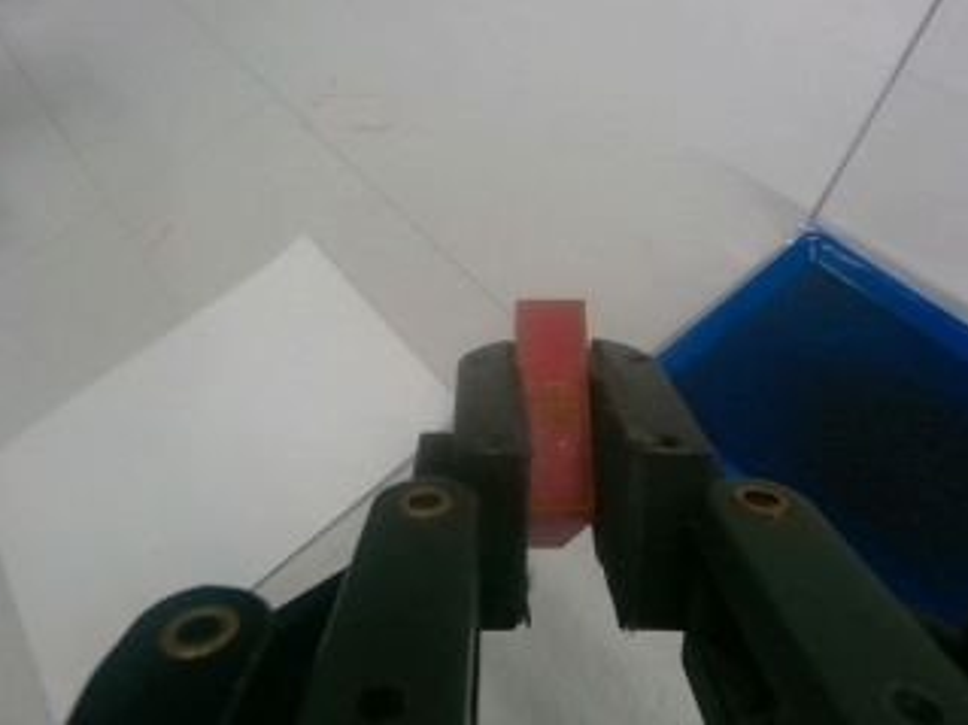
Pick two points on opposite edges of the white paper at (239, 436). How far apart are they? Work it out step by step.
Physical size ~ 14.5 cm
Opposite edges: (17, 594), (390, 329)
Size in the image = sqrt((390 - 17)**2 + (594 - 329)**2) = 458 px
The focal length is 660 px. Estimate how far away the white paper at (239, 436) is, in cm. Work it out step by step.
Distance = focal length * physical size / size in the image = 660 * 14.5 / 458 = 20.9 cm
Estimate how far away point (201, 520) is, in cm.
20.8
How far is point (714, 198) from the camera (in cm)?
23.6
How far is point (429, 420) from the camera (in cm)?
21.1
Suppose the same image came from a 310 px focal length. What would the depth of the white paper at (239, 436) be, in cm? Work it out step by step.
Distance = focal length * physical size / size in the image = 310 * 14.5 / 458 = 9.8 cm
